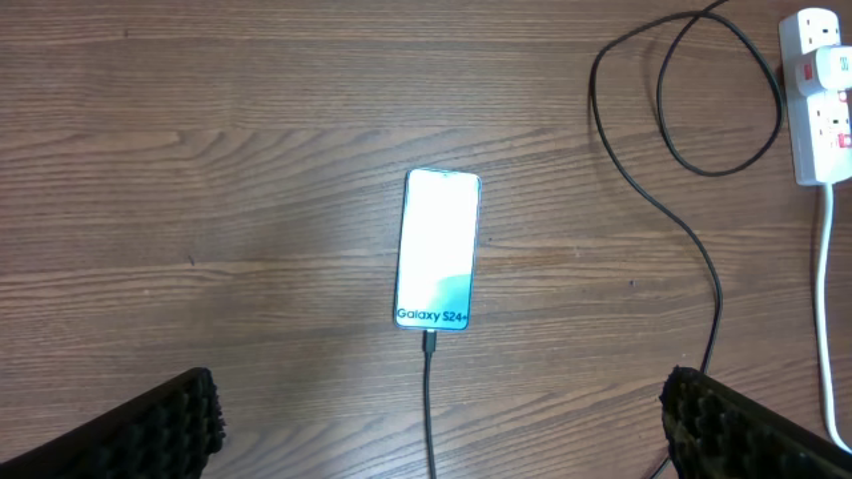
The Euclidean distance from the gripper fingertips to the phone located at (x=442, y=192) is fourteen inches.
